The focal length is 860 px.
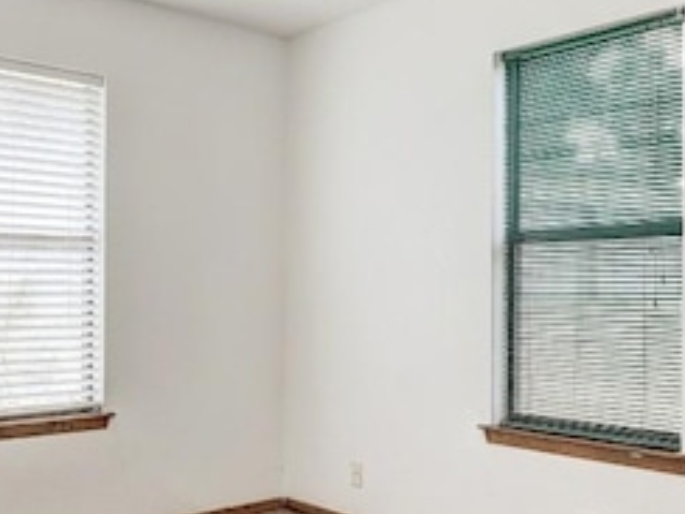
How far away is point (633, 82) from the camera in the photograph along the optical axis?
3.35 meters

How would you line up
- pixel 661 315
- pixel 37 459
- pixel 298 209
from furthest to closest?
pixel 298 209
pixel 37 459
pixel 661 315

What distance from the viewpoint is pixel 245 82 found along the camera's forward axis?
466cm

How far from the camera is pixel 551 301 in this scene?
11.8 ft

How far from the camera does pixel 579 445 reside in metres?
3.35

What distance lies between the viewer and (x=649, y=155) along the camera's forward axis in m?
3.27

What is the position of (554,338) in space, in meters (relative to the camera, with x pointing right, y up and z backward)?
(0.87, -0.34, -3.58)

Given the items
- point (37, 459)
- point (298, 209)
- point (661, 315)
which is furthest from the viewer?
point (298, 209)

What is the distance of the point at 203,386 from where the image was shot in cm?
440

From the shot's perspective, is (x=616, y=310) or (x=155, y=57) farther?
(x=155, y=57)

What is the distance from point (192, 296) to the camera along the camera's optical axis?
4.36 metres

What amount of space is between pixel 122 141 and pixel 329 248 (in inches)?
46.2

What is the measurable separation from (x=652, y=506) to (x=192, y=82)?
2.91 meters

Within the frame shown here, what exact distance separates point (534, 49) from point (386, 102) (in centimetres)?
85

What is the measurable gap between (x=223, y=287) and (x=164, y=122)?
889 mm

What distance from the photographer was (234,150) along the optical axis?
4.58 m

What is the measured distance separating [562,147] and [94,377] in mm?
2357

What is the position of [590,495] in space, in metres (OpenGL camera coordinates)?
(0.96, -0.93, -3.32)

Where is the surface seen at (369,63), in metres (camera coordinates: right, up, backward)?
(0.13, 0.95, -4.37)

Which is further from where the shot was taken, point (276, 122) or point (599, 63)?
point (276, 122)

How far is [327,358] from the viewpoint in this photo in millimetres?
4517

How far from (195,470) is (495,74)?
241 centimetres
